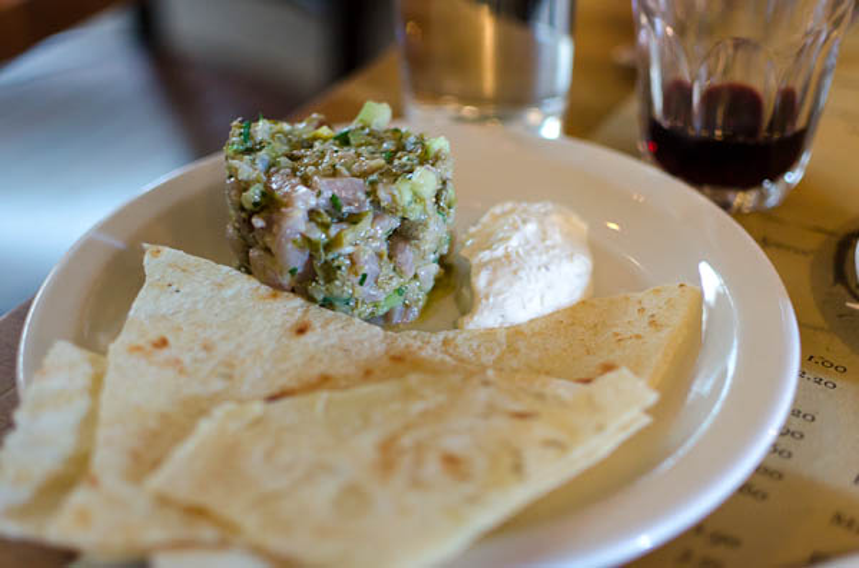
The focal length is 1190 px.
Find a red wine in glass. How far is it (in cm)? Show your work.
Position in the image: (725, 136)
Edges: (647, 132), (803, 139)
Apparent size = √((803 − 647)² + (139 − 132)²) = 156 px
Real size ≈ 6.1 cm
Distance = focal length × real size ÷ apparent size = 1190 × 6.1 ÷ 156 = 46.5 cm
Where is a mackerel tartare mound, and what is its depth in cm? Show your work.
Position in the image: (342, 212)
Edges: (228, 166), (445, 252)
Apparent size = √((445 − 228)² + (252 − 166)²) = 233 px
Real size ≈ 7.9 cm
Distance = focal length × real size ÷ apparent size = 1190 × 7.9 ÷ 233 = 40.3 cm
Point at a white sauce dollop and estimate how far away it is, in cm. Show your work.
Position in the image: (526, 263)
Edges: (457, 322), (580, 219)
Apparent size = √((580 − 457)² + (322 − 219)²) = 160 px
Real size ≈ 5.8 cm
Distance = focal length × real size ÷ apparent size = 1190 × 5.8 ÷ 160 = 43.1 cm
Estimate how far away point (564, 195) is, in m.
0.461
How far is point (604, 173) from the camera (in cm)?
46.1
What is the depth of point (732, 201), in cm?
47.5
